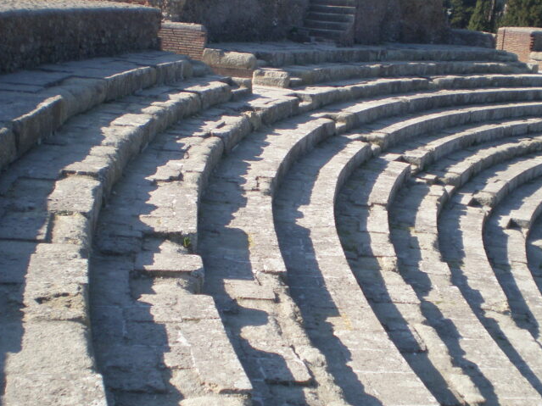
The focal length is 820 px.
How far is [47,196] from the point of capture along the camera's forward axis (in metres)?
4.73

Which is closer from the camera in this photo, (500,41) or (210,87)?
(210,87)

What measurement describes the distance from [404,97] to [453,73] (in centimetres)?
283

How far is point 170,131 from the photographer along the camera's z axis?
7.81 meters

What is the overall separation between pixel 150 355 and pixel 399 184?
6235mm

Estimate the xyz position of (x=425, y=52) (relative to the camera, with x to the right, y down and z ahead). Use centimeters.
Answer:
(294, -286, 1549)

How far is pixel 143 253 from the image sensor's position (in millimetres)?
4692

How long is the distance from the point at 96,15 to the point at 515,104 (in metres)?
8.18

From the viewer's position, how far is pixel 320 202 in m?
7.33

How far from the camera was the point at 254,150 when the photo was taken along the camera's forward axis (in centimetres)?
831

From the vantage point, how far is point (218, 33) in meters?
13.6

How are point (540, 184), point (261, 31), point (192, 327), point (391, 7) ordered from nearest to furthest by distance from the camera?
1. point (192, 327)
2. point (540, 184)
3. point (261, 31)
4. point (391, 7)

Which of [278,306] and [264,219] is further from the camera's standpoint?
[264,219]

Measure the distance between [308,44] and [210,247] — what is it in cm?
980

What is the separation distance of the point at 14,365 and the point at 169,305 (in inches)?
47.9

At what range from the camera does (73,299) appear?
3.46m

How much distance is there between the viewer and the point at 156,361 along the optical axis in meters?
3.47

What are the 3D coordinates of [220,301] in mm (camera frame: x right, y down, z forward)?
(-292, 565, 4708)

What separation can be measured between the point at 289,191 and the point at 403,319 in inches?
94.2

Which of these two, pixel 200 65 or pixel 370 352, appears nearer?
pixel 370 352

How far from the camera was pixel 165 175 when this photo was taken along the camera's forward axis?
6.26 m

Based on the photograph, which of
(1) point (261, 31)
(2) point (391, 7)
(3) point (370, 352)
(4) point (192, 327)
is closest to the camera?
(4) point (192, 327)

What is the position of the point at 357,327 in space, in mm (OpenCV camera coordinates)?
(519, 747, 4894)
